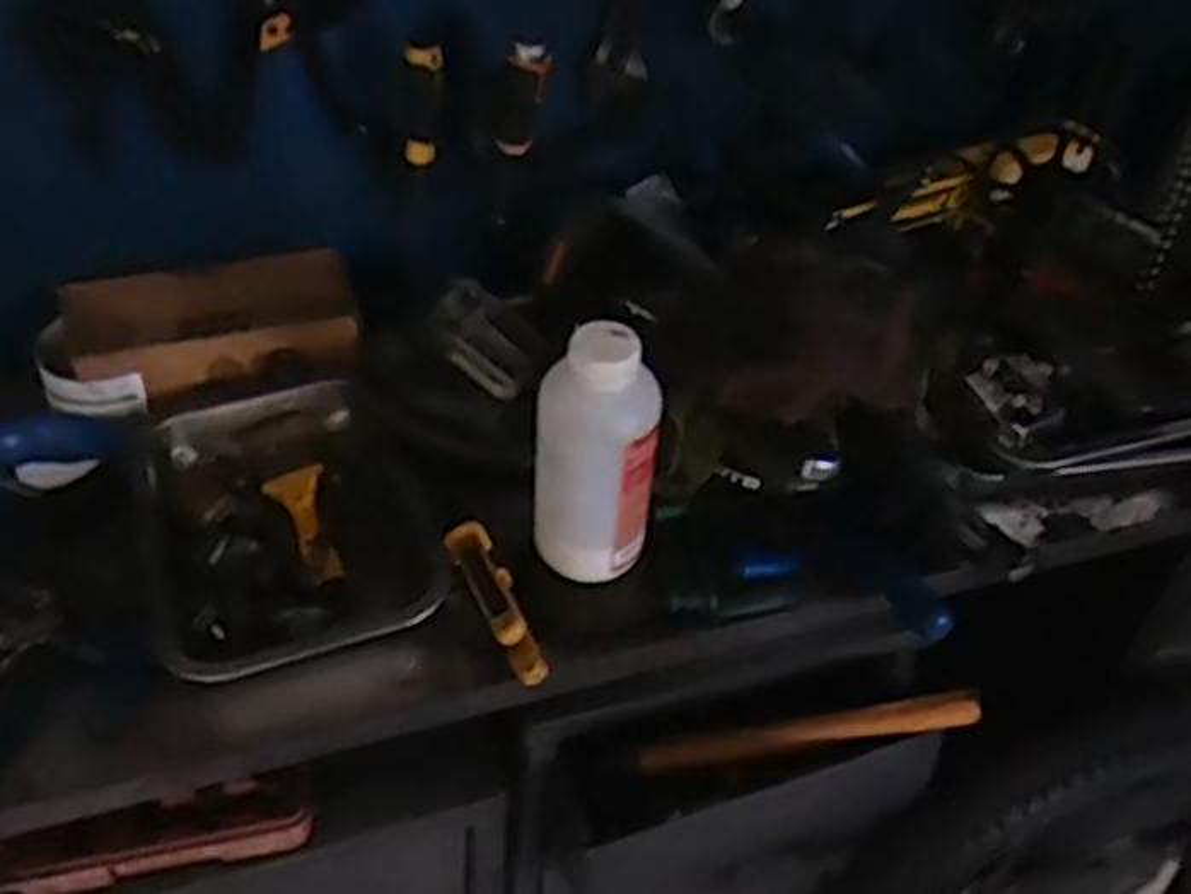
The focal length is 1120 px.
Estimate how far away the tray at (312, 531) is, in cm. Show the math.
Edge pixels: (150, 602), (436, 531)
Physical span ≈ 20.8 cm
Apparent span = √((436 - 150)² + (602 - 531)²) = 295 px
Distance = focal length · physical span / apparent span = 1120 · 20.8 / 295 = 79.0 cm
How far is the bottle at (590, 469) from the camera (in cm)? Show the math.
Edge pixels: (604, 320), (590, 584)
Physical span ≈ 16.4 cm
Apparent span = √((604 - 590)² + (584 - 320)²) = 264 px
Distance = focal length · physical span / apparent span = 1120 · 16.4 / 264 = 69.6 cm
